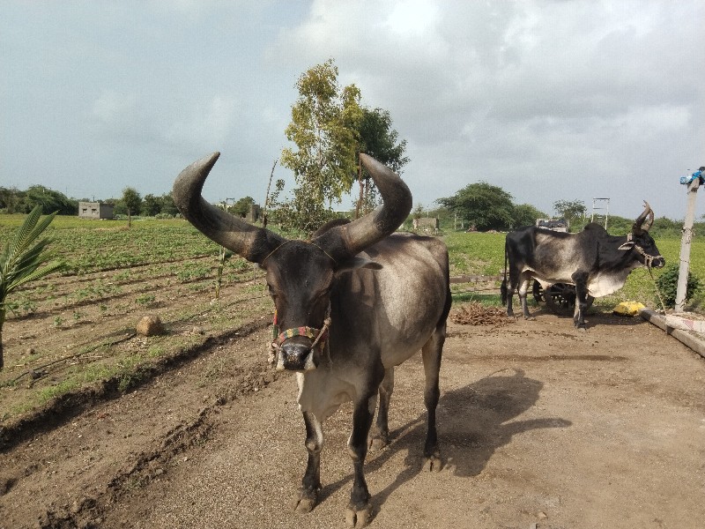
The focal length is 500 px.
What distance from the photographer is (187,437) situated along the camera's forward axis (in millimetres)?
5211

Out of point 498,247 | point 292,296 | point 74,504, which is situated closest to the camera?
point 292,296

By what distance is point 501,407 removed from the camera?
6.42m

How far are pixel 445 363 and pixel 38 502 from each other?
19.1 ft

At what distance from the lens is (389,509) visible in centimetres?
423

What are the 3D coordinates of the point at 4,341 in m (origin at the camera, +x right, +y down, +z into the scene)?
(-5.60, 1.24, 8.09)

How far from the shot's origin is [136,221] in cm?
6041

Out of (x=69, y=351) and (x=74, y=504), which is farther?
(x=69, y=351)

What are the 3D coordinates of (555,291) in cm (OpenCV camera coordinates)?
(500, 66, 1236)

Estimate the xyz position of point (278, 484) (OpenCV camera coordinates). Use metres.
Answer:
(-0.67, 1.98, 4.52)

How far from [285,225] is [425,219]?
44.5 m

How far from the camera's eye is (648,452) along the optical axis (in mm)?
5184

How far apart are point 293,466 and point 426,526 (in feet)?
4.68

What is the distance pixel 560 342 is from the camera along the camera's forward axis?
979 centimetres

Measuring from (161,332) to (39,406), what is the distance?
323 cm

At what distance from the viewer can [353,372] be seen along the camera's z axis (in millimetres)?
3930

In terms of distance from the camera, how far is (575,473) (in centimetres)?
477

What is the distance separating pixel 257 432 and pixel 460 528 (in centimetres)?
243

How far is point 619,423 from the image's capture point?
593 cm

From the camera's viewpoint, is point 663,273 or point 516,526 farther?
point 663,273

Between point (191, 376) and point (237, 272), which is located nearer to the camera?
point (191, 376)

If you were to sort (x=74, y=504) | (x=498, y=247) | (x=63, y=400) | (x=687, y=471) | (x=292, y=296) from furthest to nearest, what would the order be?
1. (x=498, y=247)
2. (x=63, y=400)
3. (x=687, y=471)
4. (x=74, y=504)
5. (x=292, y=296)

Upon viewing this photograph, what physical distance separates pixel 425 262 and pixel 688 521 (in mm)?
3046
